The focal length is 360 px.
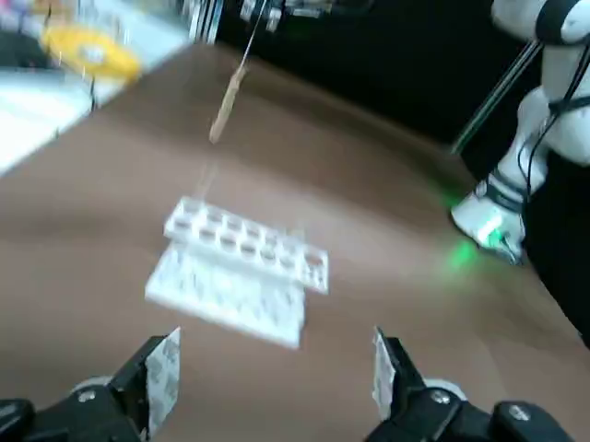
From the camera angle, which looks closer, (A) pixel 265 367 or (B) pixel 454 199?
(A) pixel 265 367

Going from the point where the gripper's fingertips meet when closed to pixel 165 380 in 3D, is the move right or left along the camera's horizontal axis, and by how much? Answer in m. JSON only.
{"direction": "left", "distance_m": 0.042}

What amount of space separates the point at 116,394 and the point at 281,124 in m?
0.99

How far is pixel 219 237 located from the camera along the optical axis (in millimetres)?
474

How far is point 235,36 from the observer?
138.0cm

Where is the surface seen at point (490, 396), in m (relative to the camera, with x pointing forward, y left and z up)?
(0.572, -0.313, -0.276)

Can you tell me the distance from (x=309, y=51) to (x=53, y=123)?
1.02 metres

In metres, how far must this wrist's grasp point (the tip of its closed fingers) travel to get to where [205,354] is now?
0.32

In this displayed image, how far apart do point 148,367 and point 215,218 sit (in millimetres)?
377

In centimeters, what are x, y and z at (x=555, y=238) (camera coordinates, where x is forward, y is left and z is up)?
(94.6, -69.1, -3.2)

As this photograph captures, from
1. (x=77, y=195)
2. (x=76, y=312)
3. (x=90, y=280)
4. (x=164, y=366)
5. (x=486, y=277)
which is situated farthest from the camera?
(x=486, y=277)

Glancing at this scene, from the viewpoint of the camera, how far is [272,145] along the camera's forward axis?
3.030 ft

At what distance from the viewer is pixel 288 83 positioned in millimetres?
1347

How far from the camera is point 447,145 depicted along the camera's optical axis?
1574 mm

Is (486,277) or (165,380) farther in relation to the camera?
(486,277)

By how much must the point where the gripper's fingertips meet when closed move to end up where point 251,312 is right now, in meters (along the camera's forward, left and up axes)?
(0.358, 0.057, -0.074)

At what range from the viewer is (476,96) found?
4.737ft

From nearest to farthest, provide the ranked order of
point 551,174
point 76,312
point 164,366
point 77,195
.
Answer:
point 164,366 < point 76,312 < point 77,195 < point 551,174

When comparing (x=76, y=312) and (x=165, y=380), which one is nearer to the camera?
(x=165, y=380)

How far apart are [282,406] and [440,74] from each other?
55.28 inches

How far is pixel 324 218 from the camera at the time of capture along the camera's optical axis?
767 mm

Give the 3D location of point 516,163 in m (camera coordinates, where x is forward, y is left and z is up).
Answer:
(0.889, -0.551, 0.157)

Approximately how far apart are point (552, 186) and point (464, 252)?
311 millimetres

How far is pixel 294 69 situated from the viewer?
1.44m

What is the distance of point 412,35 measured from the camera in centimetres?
133.5

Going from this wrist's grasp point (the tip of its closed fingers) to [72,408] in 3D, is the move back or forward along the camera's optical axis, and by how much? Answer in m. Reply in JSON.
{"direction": "back", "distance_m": 0.064}

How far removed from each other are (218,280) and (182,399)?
6.91 inches
